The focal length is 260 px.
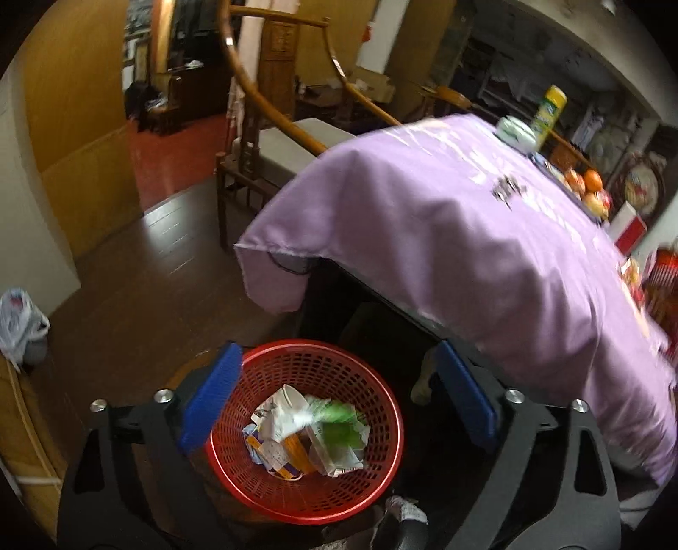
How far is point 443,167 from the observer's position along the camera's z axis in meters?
0.218

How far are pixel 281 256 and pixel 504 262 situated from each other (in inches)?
8.26

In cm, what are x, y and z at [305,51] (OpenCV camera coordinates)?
(-25.9, -165.6, 143.7)

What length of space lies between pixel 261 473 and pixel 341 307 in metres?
0.278

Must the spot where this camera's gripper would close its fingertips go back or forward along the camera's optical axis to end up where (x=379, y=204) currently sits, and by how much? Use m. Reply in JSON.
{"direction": "forward", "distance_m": 0.059}

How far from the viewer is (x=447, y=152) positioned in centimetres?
26.2

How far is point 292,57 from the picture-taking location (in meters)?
0.711

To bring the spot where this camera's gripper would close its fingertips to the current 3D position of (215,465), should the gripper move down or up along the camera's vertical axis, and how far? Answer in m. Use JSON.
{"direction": "down", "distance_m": 0.146}

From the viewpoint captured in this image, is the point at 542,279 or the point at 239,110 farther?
the point at 239,110

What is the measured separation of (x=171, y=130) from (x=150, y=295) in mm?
2252

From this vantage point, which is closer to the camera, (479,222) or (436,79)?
(479,222)

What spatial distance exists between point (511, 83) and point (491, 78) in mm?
411

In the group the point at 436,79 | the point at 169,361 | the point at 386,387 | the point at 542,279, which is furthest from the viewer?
the point at 436,79

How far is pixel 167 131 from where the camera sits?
2052 mm

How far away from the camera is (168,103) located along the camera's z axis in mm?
2046

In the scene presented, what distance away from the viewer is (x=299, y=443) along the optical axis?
0.298m

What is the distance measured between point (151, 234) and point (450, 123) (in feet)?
4.320

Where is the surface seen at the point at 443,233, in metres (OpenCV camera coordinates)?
(0.075, -0.028, 0.178)

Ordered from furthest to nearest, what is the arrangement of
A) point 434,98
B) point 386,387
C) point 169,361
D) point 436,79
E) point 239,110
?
point 436,79 > point 434,98 > point 239,110 > point 169,361 > point 386,387

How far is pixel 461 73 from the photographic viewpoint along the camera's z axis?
361.9 centimetres

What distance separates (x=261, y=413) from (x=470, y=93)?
223.09 inches

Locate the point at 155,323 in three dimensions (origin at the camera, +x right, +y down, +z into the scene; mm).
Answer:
(-676, 193, 767)

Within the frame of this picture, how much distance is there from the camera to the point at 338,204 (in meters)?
0.211

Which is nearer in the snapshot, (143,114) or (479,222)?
(479,222)

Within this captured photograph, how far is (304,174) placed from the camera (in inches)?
8.08

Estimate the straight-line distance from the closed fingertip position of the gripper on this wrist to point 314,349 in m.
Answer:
0.171

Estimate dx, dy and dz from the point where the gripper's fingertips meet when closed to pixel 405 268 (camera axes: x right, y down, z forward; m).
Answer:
(0.051, -0.037, 0.068)
